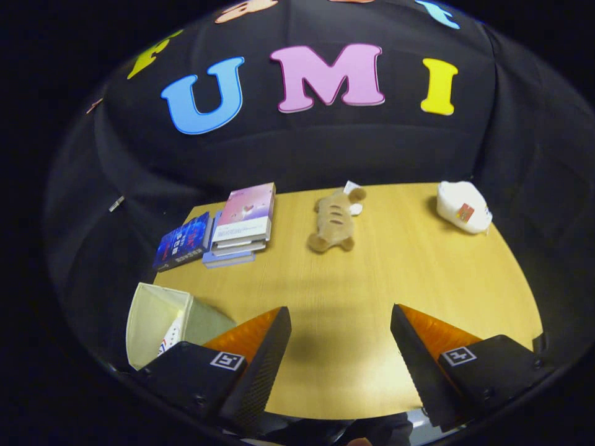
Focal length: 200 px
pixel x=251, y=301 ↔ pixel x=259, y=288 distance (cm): 4.4
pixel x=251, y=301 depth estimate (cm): 46.0
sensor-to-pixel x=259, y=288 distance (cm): 48.6
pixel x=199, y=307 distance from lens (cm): 30.3
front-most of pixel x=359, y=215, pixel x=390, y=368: pixel x=390, y=368
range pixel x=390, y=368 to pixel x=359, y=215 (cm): 49.0
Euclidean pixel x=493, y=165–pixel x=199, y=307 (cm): 110.1
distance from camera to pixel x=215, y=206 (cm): 84.6
